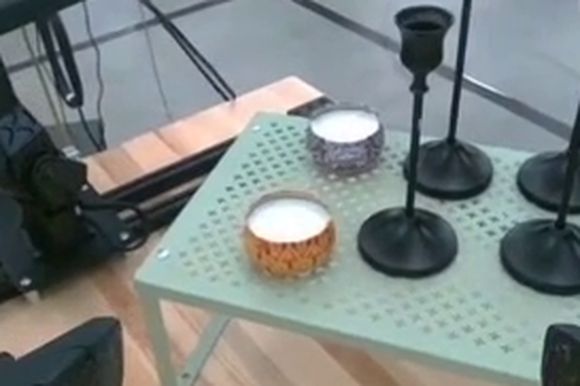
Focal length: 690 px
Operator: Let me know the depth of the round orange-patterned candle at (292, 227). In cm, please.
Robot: Approx. 46.0cm
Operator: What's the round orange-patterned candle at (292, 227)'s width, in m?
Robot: Approx. 0.061m
